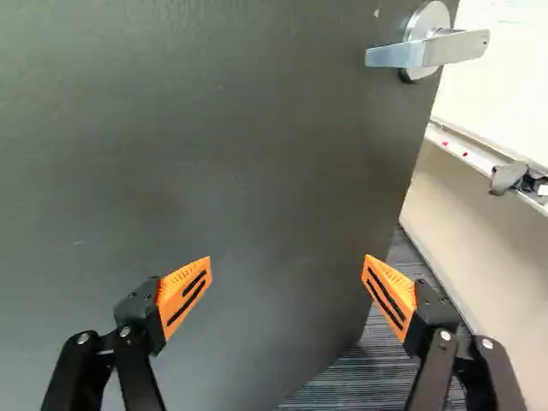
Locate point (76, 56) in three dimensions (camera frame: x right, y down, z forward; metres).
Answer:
(-0.143, -0.111, 0.136)

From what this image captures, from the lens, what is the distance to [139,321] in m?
0.108

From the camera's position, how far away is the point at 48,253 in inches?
7.30

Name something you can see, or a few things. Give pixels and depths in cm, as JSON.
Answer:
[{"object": "ledge", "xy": [479, 158], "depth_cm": 66.1}]

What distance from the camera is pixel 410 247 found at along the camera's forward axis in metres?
1.256

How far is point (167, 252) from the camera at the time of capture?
9.67 inches

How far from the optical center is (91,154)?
167mm

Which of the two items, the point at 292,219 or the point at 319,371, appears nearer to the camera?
the point at 292,219

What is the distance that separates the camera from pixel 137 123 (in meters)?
0.172

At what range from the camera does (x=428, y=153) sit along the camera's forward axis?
1.235 meters

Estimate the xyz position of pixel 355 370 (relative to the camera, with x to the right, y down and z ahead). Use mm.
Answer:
(300, 627, 814)

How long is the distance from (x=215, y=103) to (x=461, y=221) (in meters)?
1.190

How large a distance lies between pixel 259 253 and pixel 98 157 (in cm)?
22.4

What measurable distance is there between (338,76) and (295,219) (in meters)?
0.198

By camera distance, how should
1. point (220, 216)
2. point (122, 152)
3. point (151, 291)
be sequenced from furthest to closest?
point (220, 216) > point (122, 152) > point (151, 291)

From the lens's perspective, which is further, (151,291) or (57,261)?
(57,261)

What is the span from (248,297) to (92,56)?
355mm

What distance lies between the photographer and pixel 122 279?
0.234 m
